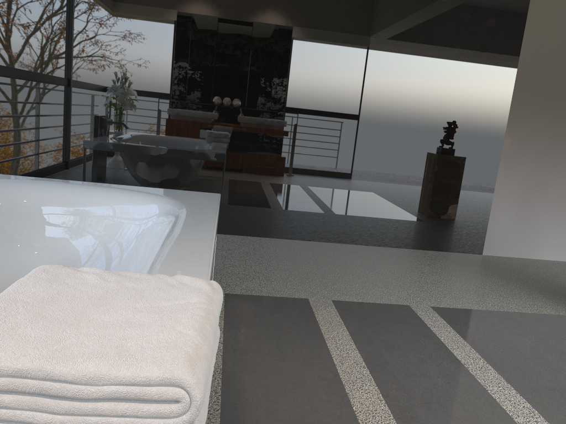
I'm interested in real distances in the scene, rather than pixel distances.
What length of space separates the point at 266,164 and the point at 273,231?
1.68 ft

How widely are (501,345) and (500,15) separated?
2513 millimetres

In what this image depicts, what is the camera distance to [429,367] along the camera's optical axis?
1.94 meters

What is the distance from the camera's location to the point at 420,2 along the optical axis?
3502mm

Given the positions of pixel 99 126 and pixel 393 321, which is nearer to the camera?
pixel 393 321

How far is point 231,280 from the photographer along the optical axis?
8.83 ft

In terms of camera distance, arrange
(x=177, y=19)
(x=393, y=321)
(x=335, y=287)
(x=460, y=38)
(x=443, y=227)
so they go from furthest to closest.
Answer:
(x=443, y=227) > (x=460, y=38) > (x=177, y=19) > (x=335, y=287) > (x=393, y=321)

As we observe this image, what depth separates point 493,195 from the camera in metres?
3.84

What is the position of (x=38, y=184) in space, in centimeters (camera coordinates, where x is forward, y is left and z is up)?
(221, 110, 10)

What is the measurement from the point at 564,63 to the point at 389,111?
1.38m

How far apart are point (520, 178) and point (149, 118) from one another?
2858mm

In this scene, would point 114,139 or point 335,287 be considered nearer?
point 335,287

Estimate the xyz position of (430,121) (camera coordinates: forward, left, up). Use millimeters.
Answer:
(3676, -1109, 641)

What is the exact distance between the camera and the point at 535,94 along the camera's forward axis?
3721 millimetres

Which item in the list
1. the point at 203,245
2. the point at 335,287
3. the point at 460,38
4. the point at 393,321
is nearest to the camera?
the point at 203,245

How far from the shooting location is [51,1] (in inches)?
128

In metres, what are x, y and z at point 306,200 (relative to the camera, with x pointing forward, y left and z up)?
(3.69, -0.18, 0.05)

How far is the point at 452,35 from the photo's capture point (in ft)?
11.7

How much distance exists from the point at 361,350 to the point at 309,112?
201 centimetres

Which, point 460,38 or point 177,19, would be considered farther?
point 460,38

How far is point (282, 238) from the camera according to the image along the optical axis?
3730mm

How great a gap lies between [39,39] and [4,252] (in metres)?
1.85

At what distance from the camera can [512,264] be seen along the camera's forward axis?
3735 millimetres
